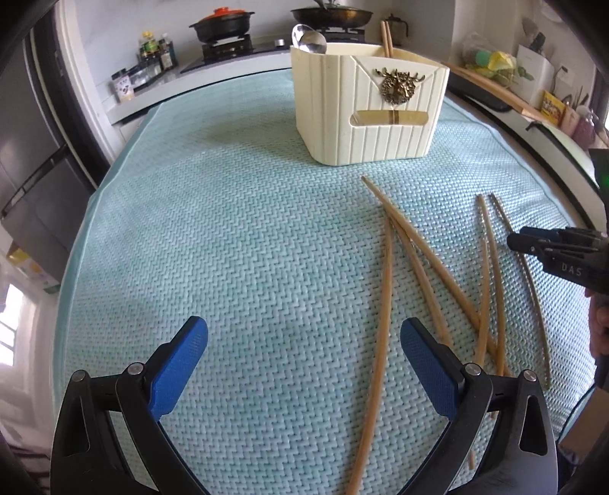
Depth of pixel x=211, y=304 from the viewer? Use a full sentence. The estimated depth of pixel x=211, y=304 from the camera is 16.8 cm.
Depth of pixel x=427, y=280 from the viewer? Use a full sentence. The estimated depth of pixel x=427, y=280 from the camera is 15.9 cm.
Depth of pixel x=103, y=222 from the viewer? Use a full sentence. The estimated depth of pixel x=103, y=222 from the camera is 23.0 cm.
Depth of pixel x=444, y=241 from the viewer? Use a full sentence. The estimated depth of pixel x=444, y=241 from the camera is 18.9 cm.
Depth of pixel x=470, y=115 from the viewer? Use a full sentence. The estimated depth of pixel x=470, y=115 from the camera is 37.4 cm.
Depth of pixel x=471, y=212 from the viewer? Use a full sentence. The estimated depth of pixel x=471, y=212 from the camera is 20.8 cm.
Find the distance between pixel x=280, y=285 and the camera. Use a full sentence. The scene depth at pixel x=280, y=285 is 17.4 cm.
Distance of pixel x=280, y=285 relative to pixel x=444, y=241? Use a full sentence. The distance separating pixel x=444, y=241 and pixel x=280, y=285 is roughly 15.2 cm.
